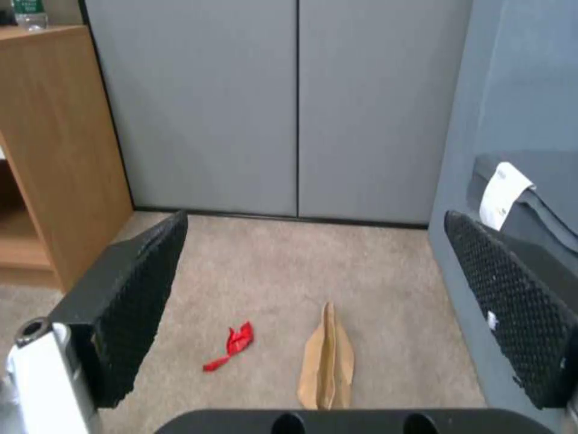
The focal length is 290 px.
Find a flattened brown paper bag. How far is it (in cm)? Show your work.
Location: (327, 363)
Edge pixels: (304, 354), (354, 358)
Size in pixels = √((354 - 304)² + (358 - 354)²) = 50 px
True size ≈ 9.7 cm
Depth = focal length · true size / size in pixels = 290 · 9.7 / 50 = 56.3 cm
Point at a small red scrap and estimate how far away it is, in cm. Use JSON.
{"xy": [232, 345], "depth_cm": 59.0}
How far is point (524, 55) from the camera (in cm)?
47.8
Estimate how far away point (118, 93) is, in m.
0.81
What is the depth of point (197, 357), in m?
0.57
